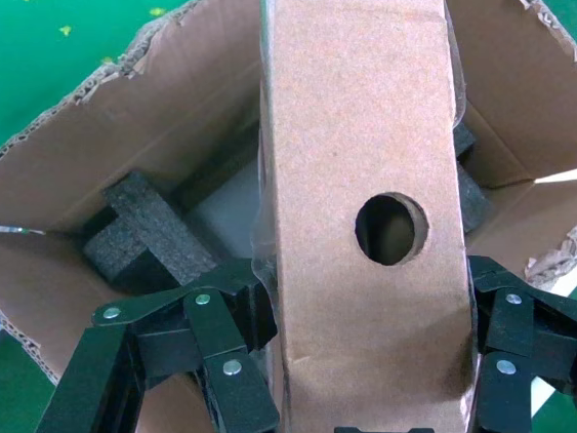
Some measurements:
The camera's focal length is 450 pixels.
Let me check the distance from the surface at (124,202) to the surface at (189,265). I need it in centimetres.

8.3

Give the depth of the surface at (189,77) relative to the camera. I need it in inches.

14.4

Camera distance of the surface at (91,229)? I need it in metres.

0.477

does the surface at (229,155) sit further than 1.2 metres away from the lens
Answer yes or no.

no

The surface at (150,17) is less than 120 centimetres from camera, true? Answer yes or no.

yes

